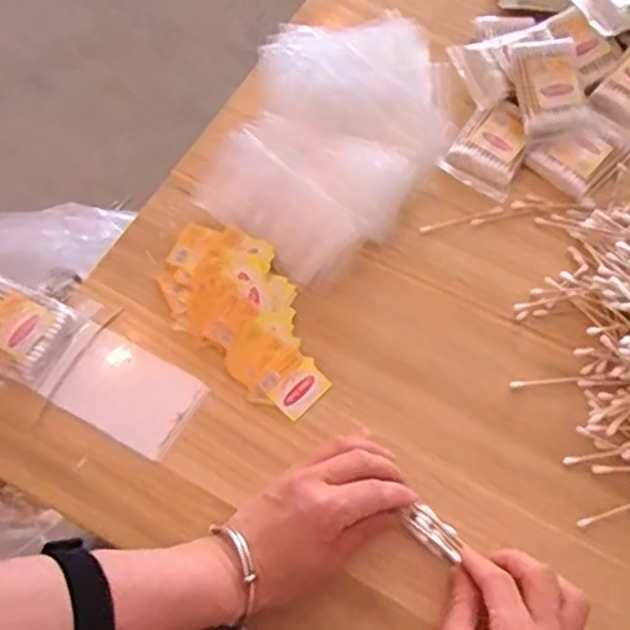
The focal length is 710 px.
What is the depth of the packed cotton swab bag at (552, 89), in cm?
56.1
